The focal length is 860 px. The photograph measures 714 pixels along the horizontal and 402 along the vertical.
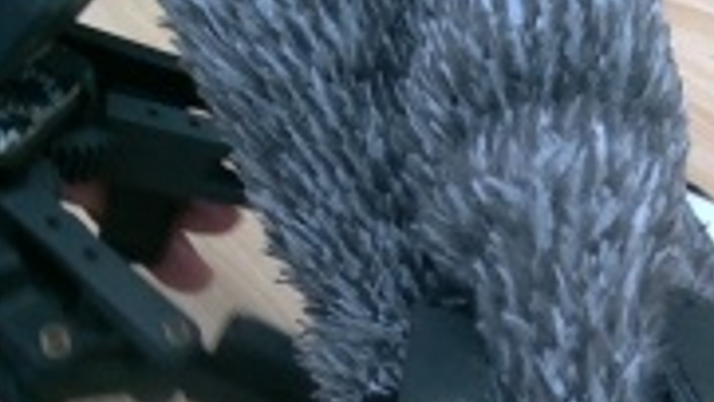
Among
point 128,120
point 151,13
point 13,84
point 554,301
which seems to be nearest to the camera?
point 554,301

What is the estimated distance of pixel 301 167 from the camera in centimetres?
10.1

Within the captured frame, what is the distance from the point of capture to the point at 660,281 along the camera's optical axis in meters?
0.082

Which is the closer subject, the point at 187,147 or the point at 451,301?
the point at 451,301

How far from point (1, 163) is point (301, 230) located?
10.6cm

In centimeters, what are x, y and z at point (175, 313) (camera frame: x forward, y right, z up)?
(17.6, -3.5, -2.3)

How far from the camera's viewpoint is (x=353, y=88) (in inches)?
3.94

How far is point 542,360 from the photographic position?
0.258 ft

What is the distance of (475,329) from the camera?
0.287ft

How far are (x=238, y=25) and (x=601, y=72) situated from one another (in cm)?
4.1

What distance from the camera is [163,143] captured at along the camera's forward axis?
0.222 m

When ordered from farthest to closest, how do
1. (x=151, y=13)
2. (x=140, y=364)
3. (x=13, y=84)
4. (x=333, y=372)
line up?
(x=151, y=13), (x=13, y=84), (x=140, y=364), (x=333, y=372)

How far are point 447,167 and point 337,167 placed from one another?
0.014 meters

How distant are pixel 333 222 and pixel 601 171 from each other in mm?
32

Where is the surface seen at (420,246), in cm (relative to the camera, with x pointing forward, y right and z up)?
(9.6, 0.7, -0.5)

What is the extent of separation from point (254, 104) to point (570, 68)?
36 mm

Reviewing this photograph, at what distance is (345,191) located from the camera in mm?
100

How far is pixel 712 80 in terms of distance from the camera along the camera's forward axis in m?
0.336

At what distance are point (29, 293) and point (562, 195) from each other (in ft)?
0.410

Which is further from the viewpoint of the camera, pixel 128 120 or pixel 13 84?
pixel 128 120

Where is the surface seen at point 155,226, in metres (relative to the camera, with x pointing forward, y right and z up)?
(0.244, -0.053, -0.008)

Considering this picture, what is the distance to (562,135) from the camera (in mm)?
88
